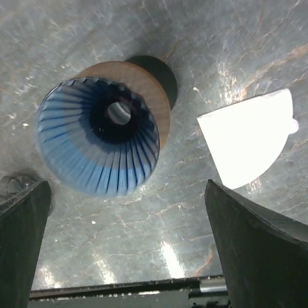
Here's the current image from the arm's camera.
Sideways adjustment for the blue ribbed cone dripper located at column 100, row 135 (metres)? That's 0.024 meters to the left.
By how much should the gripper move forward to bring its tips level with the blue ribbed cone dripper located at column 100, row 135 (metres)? Around 0.092 meters forward.
